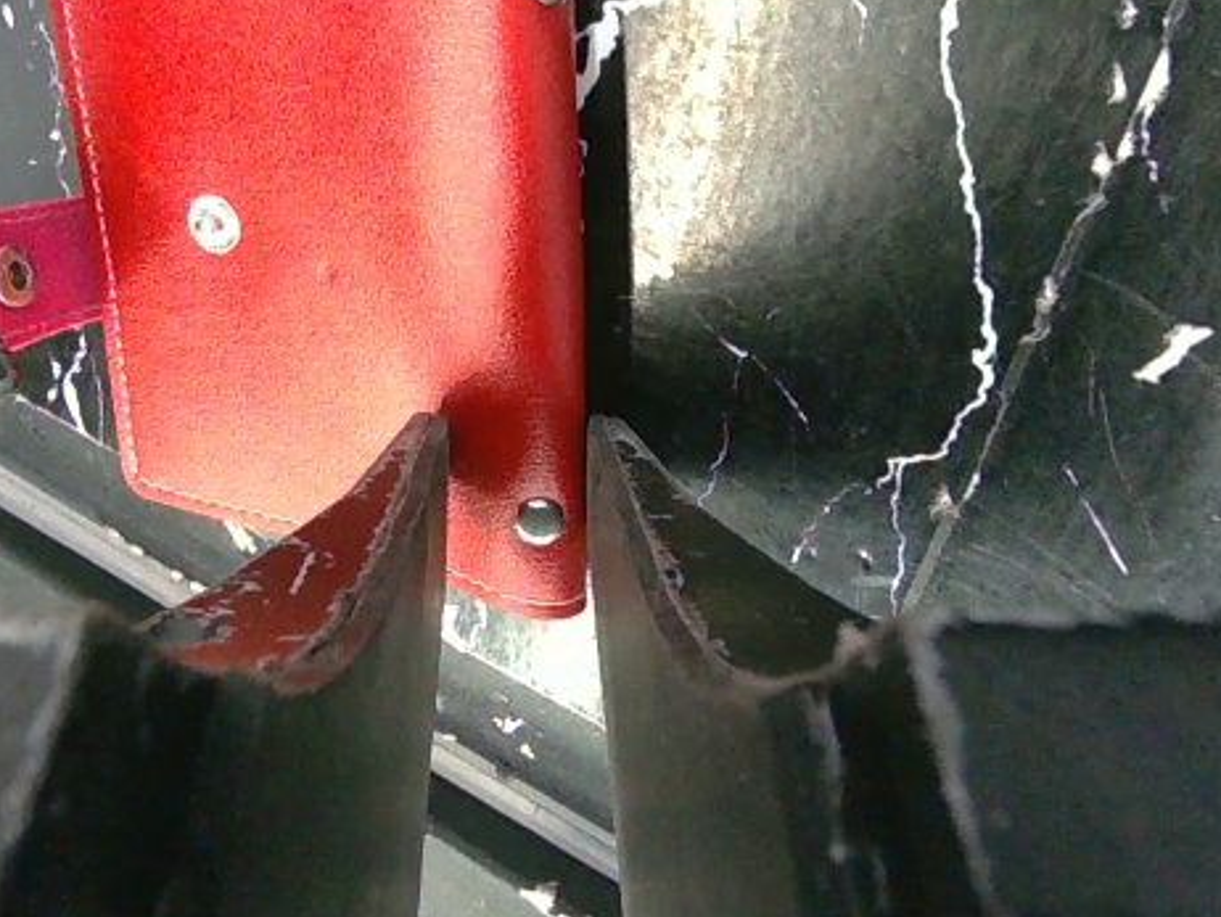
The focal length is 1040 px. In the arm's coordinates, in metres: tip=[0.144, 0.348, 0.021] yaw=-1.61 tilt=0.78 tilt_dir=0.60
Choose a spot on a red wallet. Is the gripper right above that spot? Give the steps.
Red wallet: at (321, 236)
Where the gripper would land: (521, 449)
Gap right in the picture ≈ -0.027 m
Gap up in the picture ≈ 0.030 m
Picture right, in the arm's axes = (cos(yaw), sin(yaw)) = (cos(-1.61), sin(-1.61)) = (-0.039, -0.999)
Picture up, in the arm's axes = (-sin(yaw), cos(yaw)) = (0.999, -0.039)
Move = gap right × picture right + gap up × picture up = -0.027 × (-0.039, -0.999) + 0.030 × (0.999, -0.039) = (0.031, 0.026) m
Target = tip + move = (0.144, 0.348) + (0.031, 0.026) = (0.175, 0.374) m
Length of the move = √(0.031² + 0.026²) = 0.040 m
Lined up (within 0.02 m)? 0.040 ≥ 0.02, so no
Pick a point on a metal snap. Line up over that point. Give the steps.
Metal snap: at (9, 262)
Where the gripper would land: (521, 449)
Gap right in the picture ≈ -0.070 m
Gap up in the picture ≈ 0.025 m
Picture right, in the arm's axes = (cos(yaw), sin(yaw)) = (cos(-1.61), sin(-1.61)) = (-0.039, -0.999)
Picture up, in the arm's axes = (-sin(yaw), cos(yaw)) = (0.999, -0.039)
Move = gap right × picture right + gap up × picture up = -0.070 × (-0.039, -0.999) + 0.025 × (0.999, -0.039) = (0.028, 0.069) m
Target = tip + move = (0.144, 0.348) + (0.028, 0.069) = (0.172, 0.417) m
Length of the move = √(0.028² + 0.069²) = 0.074 m
Lined up already (within 0.02 m)? 0.074 ≥ 0.02, so no
